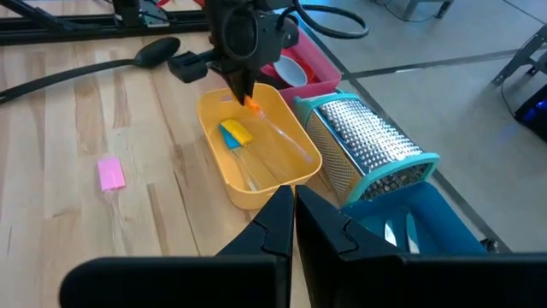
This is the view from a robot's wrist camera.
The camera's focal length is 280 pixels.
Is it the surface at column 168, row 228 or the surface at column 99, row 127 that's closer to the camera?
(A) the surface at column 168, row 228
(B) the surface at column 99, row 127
(A)

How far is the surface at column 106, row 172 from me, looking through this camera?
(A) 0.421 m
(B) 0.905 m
(A)

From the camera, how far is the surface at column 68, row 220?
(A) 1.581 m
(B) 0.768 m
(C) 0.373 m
(C)

